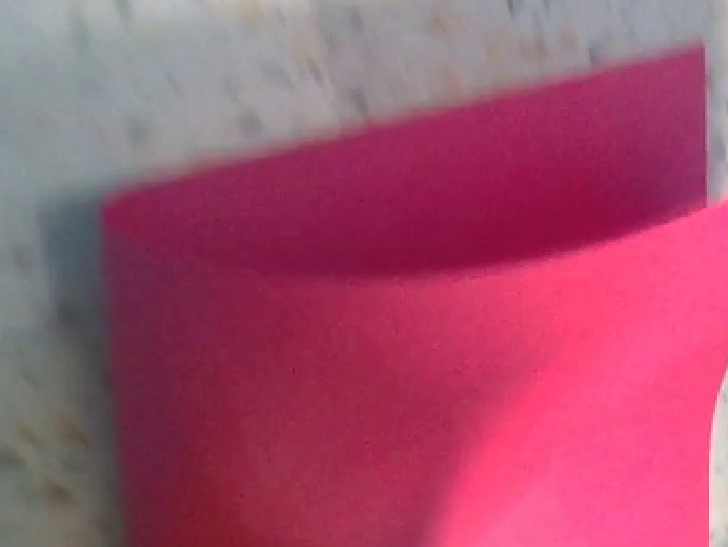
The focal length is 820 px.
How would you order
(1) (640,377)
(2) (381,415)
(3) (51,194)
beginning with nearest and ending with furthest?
(3) (51,194) < (2) (381,415) < (1) (640,377)

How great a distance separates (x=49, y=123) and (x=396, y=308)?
3.8 centimetres

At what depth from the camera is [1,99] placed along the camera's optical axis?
0.210ft

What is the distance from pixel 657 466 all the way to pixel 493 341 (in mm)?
46

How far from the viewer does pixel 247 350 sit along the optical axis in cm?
7.8

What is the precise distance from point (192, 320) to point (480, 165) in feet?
0.12

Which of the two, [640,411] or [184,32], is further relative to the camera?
[640,411]

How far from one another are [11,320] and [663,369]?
0.09 metres

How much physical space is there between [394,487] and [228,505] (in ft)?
0.07

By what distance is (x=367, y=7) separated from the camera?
8.1cm

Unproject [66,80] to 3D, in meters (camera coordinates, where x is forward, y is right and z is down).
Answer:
(0.066, -0.023, -0.015)

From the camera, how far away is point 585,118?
100 millimetres

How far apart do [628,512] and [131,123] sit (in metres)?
0.09

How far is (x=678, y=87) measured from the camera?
109mm

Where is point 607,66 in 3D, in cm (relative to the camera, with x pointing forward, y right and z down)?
(10.1, 3.0, -2.5)

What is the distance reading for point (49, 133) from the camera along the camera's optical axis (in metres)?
0.07

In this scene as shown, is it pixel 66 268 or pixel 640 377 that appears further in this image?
pixel 640 377

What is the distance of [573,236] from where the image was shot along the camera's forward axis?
0.337ft

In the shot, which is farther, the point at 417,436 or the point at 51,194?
the point at 417,436

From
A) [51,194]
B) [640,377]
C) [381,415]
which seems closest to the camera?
[51,194]

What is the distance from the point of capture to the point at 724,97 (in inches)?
4.59

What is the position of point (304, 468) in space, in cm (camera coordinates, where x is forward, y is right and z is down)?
(8.5, -0.6, 2.0)

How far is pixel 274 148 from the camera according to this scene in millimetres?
77
